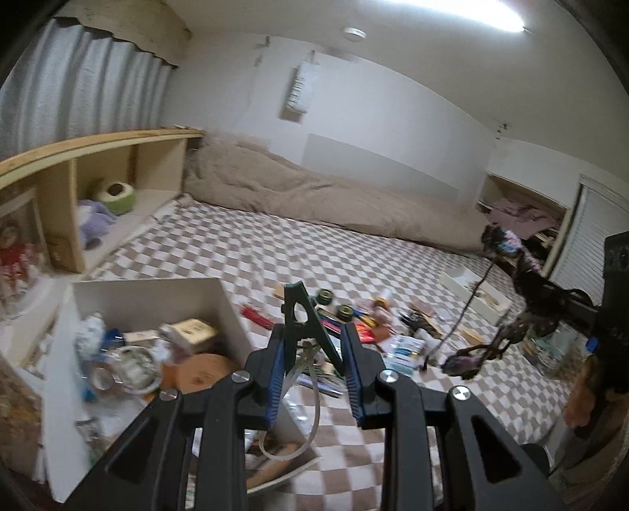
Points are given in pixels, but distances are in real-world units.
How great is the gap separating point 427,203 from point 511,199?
879 millimetres

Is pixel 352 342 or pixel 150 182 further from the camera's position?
pixel 150 182

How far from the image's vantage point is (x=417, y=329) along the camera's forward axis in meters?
0.552

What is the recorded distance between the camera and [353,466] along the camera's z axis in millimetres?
253

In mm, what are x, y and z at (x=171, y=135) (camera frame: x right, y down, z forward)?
(-505, -484, 661)

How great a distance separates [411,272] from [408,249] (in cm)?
26.9

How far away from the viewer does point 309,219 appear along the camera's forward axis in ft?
3.622

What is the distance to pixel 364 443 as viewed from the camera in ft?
0.954

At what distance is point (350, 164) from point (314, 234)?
620 millimetres

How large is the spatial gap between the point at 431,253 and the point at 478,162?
0.994 m

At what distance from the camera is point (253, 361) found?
9.1 cm

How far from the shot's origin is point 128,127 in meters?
0.697

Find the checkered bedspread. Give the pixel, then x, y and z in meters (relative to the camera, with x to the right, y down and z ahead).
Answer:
(275,244), at (-0.127, -0.090, 0.831)

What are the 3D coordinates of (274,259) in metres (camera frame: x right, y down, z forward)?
(-0.115, -0.034, 0.741)

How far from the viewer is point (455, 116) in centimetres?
120.0

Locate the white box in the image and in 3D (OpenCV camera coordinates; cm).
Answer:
(165, 291), at (-22.8, 3.3, 32.7)

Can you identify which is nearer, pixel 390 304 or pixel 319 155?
pixel 390 304

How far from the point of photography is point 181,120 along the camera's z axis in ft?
3.316

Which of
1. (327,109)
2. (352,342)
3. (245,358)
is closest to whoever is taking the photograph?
(352,342)
